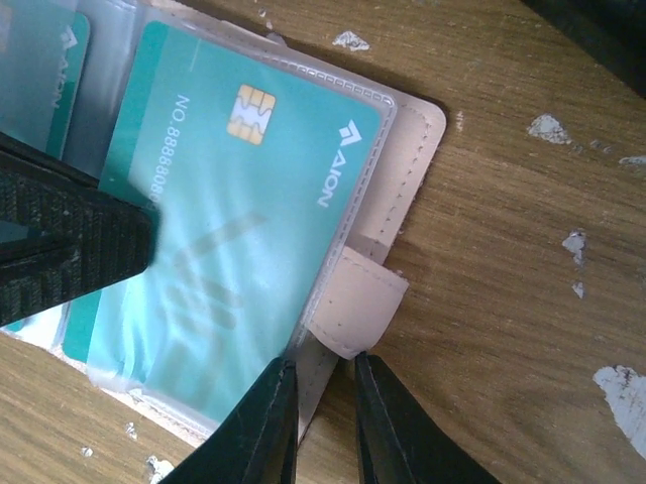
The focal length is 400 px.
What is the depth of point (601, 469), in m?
0.086
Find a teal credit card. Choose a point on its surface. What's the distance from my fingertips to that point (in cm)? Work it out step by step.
Where the fingertips would meet: pixel (326, 379), depth ≈ 9.6 cm
Teal credit card: pixel (243, 153), depth ≈ 8.6 cm
Forward = object depth - fingertip depth = 8.6 - 9.6 = -1.0 cm
Right of the fingertips ≈ -1.8 cm
Down from the fingertips ≈ -5.3 cm
Distance = sqrt(forward^2 + right^2 + down^2) = sqrt((-1.0)^2 + (-1.8)^2 + (-5.3)^2) = 5.7 cm
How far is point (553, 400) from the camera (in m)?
0.088
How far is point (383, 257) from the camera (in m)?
0.095
